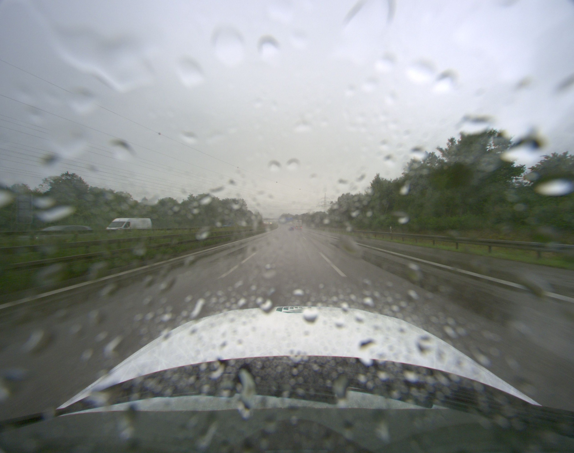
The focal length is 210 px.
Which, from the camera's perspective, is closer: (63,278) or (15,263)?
(15,263)

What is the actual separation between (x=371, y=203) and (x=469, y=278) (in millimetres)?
40038

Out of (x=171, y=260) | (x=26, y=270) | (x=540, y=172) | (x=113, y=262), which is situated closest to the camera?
(x=26, y=270)

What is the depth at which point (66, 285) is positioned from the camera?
20.9 feet

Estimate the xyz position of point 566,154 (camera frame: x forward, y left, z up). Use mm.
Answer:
(30464, -39124, 9938)

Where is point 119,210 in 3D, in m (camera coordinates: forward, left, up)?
(60.33, 48.25, 4.25)

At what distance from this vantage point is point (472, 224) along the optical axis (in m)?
17.0

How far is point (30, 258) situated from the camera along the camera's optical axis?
5.97 metres

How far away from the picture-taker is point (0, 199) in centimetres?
4319

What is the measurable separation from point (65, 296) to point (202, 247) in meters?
9.31

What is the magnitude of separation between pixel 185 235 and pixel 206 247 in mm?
2565

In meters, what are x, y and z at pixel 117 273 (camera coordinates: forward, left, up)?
(8.26, 6.65, -1.81)

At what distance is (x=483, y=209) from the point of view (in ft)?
60.6

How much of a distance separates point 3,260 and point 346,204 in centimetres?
5622

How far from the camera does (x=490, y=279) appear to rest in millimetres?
5664

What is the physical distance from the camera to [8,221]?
38202 millimetres

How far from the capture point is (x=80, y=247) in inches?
283

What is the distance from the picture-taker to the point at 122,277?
8620mm

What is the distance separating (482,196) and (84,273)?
27.5 m

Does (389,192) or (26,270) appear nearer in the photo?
(26,270)

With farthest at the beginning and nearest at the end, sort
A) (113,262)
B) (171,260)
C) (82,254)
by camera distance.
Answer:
(171,260)
(113,262)
(82,254)

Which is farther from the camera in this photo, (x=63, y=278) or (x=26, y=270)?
(x=63, y=278)

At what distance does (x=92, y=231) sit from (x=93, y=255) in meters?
3.19
